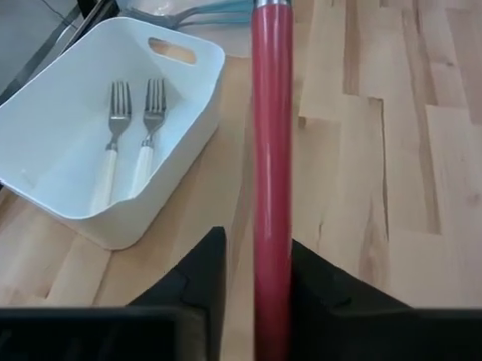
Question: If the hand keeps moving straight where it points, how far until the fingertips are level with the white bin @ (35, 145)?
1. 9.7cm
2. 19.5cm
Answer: 2

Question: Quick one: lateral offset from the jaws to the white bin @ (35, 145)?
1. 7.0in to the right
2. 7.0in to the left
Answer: 2

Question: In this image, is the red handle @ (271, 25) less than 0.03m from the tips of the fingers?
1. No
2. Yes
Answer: 1

